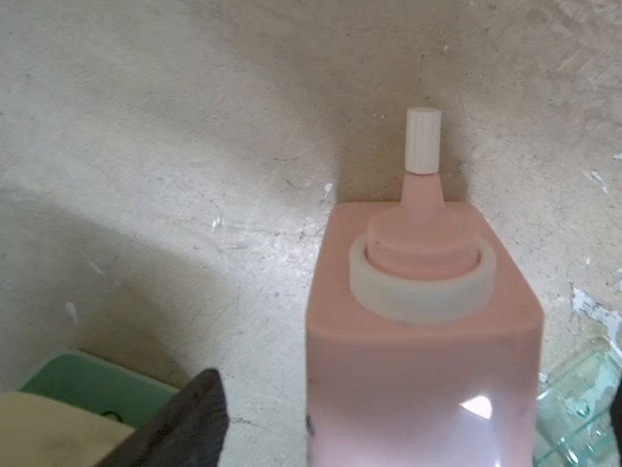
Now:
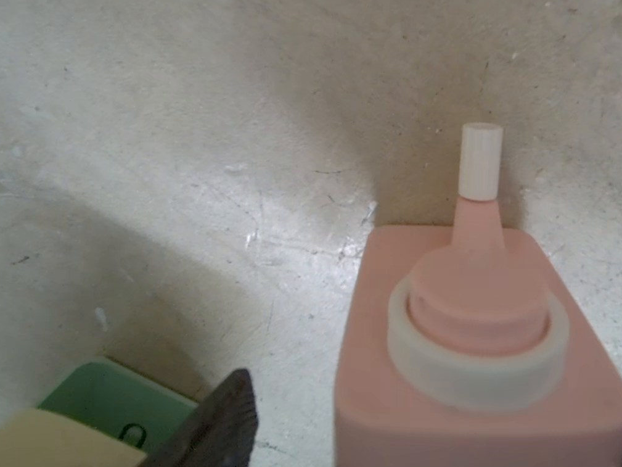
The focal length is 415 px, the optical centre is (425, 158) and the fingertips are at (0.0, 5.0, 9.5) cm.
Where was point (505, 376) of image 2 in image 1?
[446, 294]
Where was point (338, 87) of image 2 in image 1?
[290, 81]
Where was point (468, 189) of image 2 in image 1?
[413, 164]
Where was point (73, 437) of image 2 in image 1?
[55, 410]
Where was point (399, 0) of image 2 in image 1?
[341, 2]
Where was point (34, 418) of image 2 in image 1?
[13, 400]
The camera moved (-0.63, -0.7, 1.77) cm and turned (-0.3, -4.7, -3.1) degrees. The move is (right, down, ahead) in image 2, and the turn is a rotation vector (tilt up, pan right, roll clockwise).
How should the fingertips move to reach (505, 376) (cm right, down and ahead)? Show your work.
Match in image 1: (446, 294)
Lens distortion: small
Without the rotation = (446, 294) rotated by (0.3, 4.7, 3.1) degrees = (473, 294)
Parallax in y = 294 - 376 = -82 px
Pixels from centre = 294 - 158 = 136 px
Depth = (focal length * move down - pixels from centre * move ahead) / parallax = (415 * (-0.7) - 136 * 1.77) / (-82) = (-290.5 - 240.72) / (-82) = -531.22 / (-82) = 6.5 cm
Right of the camera ≈ 1.2 cm
Down from the camera ≈ 3.2 cm
Offset = (right, down, depth) - fingertips = (1.2, 3.2, 6.5) - (0.0, 5.0, 9.5) = (1.2, -1.8, -3.0) cm
Between the fingers? no
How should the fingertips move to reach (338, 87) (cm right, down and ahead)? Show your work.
Match in image 1: (290, 81)
Lens distortion: small, but non-square pixels can throw off triangulation
Depth ≈ 12.8 cm
Right of the camera = (x - centre x) * depth / focal length = (338 - 425) * 12.8 / 415 = -2.7 cm
Down from the camera = (y - centre y) * depth / focal length = (87 - 158) * 12.8 / 415 = -2.2 cm
Offset = (right, down, depth) - fingertips = (-2.7, -2.2, 12.8) - (0.0, 5.0, 9.5) = (-2.7, -7.2, 3.3) cm
Between the fingers? no
